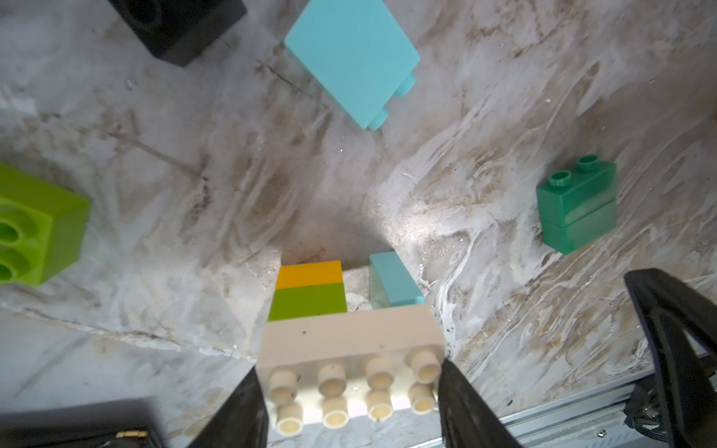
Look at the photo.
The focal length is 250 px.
Q1. How far does the white lego brick @ <314, 350> extend at its longest? Tell me briefly.
A1. The longest side of the white lego brick @ <314, 350> is approximately 6.2 centimeters.

Q2. Need depth of the white lego brick @ <314, 350> from the camera. Tell me briefly.
A2. The depth of the white lego brick @ <314, 350> is 8.3 centimeters.

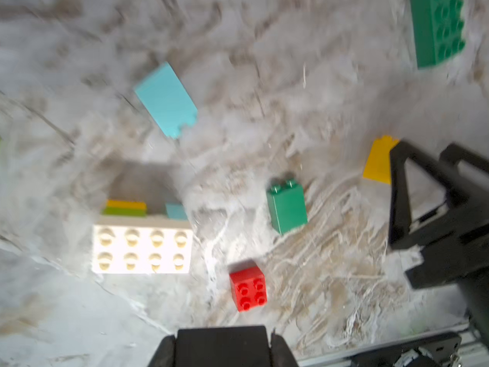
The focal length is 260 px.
Q3. Need depth of the light blue plastic block @ <160, 91> from the camera. Tell me briefly.
A3. The depth of the light blue plastic block @ <160, 91> is 19.1 centimeters.

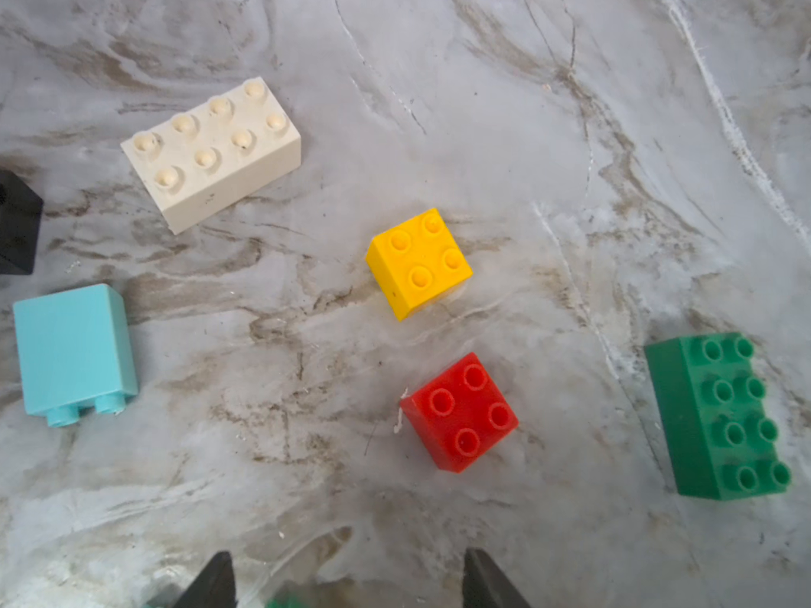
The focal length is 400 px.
Q4. Need depth of the yellow brick @ <416, 261> from the camera. Tell me briefly.
A4. The depth of the yellow brick @ <416, 261> is 16.2 centimeters.

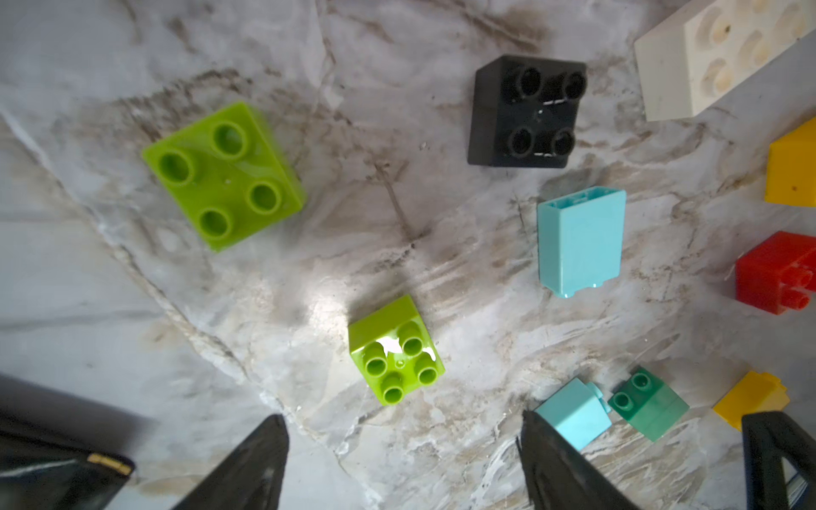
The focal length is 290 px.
Q5. Need depth of the small lime lego brick @ <219, 163> from the camera. Tell me briefly.
A5. The depth of the small lime lego brick @ <219, 163> is 8.2 centimeters.

